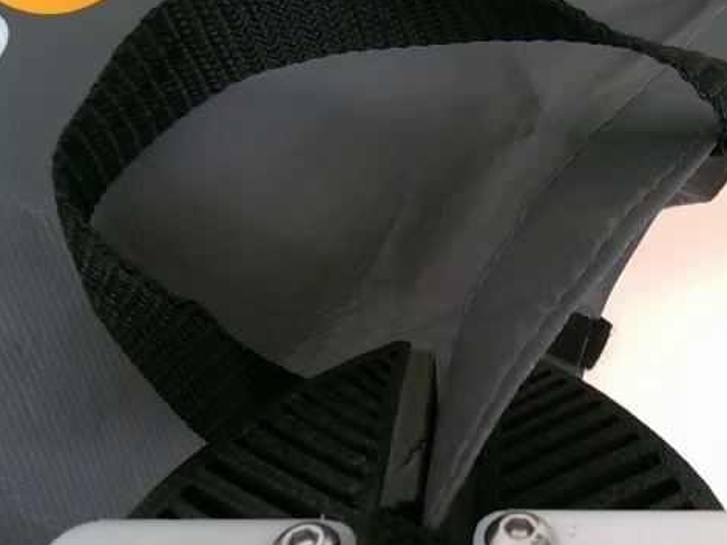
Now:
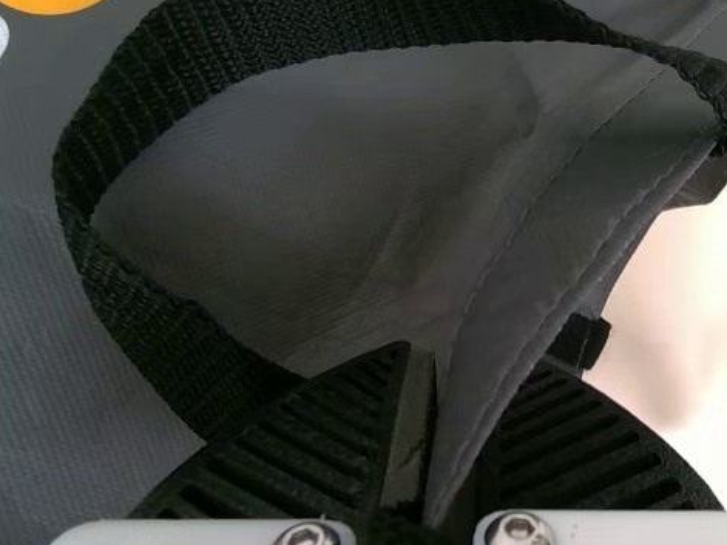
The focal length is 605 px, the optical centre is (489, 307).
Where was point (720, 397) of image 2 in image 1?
[720, 397]
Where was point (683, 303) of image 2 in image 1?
[683, 303]
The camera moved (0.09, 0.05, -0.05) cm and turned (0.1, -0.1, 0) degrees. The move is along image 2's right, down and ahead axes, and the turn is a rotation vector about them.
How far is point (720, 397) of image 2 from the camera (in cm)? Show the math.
Same point in image 1: (720, 397)
Lens distortion: small
Corrected for the turn = (720, 397) rotated by (-0.1, 0.1, 0) degrees = (721, 398)
Shift in x = 721 - 720 = 1 px, too small to triangulate
Depth by eye ~ 39.5 cm
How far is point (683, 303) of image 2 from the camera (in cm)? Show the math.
Same point in image 1: (683, 303)
Lens distortion: small
Corrected for the turn = (683, 303) rotated by (-0.1, 0.1, 0) degrees = (684, 304)
Shift in x = 684 - 683 = 1 px, too small to triangulate
Depth by eye ~ 39.8 cm
